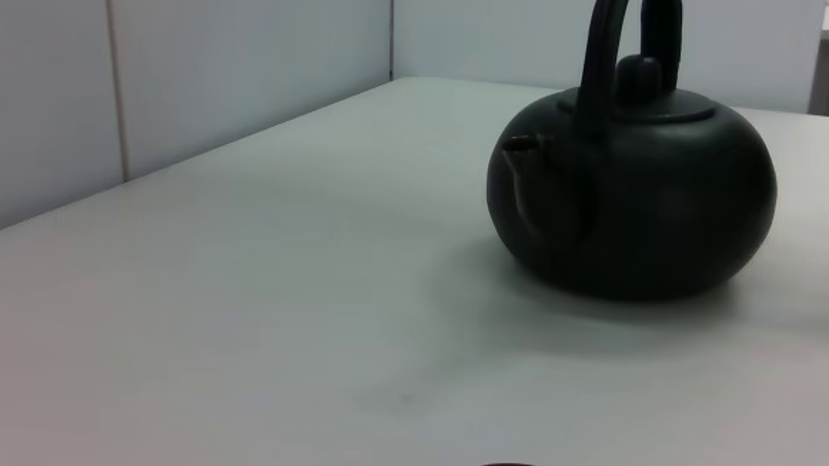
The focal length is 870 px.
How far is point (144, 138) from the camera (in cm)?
60.8
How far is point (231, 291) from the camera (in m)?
0.430
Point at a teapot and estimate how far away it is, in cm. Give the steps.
Position in the image: (637, 191)
Opposite edges: (560, 91), (770, 228)
Size in the image = √((770 − 560)² + (228 − 91)²) = 251 px
True size ≈ 11.4 cm
Distance from the camera = focal length × true size / size in the image = 870 × 11.4 / 251 = 39.5 cm
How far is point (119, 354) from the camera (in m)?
0.372
